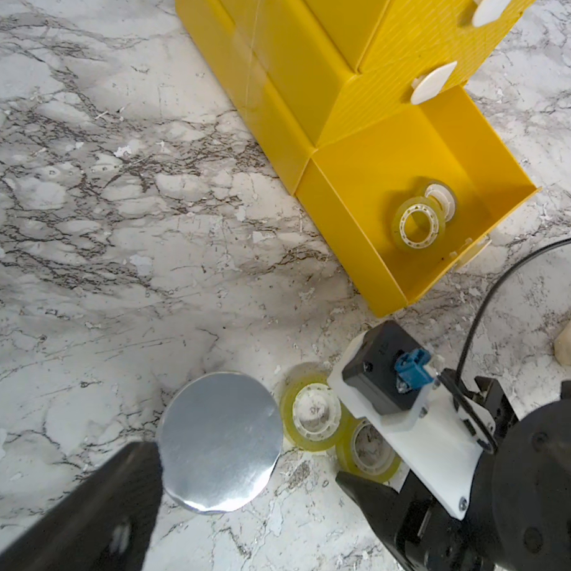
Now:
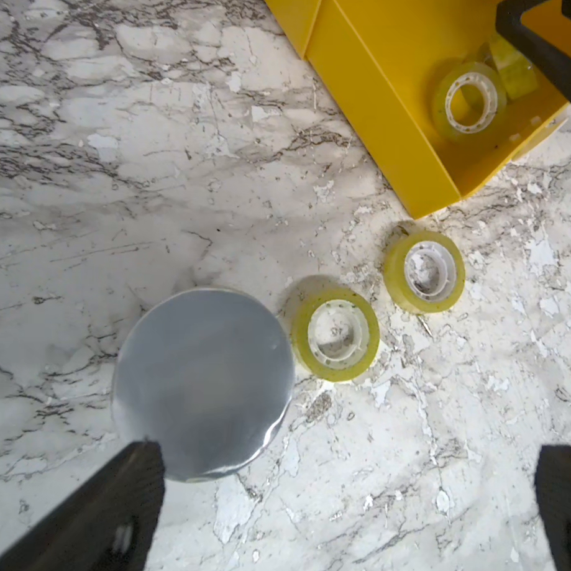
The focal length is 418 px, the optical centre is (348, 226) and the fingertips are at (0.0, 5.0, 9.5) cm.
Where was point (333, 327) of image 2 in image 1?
[312, 407]
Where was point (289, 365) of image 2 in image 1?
[279, 431]
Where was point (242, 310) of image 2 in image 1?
[248, 388]
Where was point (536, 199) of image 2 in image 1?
[476, 300]
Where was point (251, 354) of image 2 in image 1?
[251, 420]
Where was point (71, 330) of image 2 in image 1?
[106, 408]
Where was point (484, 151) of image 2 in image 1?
[433, 262]
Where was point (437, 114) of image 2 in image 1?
[394, 233]
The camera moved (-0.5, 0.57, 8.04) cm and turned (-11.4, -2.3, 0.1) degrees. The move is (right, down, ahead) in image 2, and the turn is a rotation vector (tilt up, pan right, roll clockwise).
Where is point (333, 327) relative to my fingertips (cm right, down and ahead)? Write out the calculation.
In image 1: (312, 407)
Lens distortion: small, but non-square pixels can throw off triangulation
Depth ≈ 24.8 cm
Right of the camera ≈ -0.9 cm
Down from the camera ≈ 5.6 cm
From the fingertips = (right, down, depth) - fingertips = (-0.9, 5.6, 24.8) - (0.0, 5.0, 9.5) = (-0.9, 0.6, 15.3) cm
Between the fingers? no
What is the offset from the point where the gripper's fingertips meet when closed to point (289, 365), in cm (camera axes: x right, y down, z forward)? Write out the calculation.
In image 1: (279, 431)
Lens distortion: small, but non-square pixels can throw off triangulation
Depth ≈ 15.4 cm
Right of the camera ≈ -2.2 cm
Down from the camera ≈ 4.8 cm
From the fingertips = (right, down, depth) - fingertips = (-2.2, 4.8, 15.4) - (0.0, 5.0, 9.5) = (-2.2, -0.2, 5.9) cm
Between the fingers? no
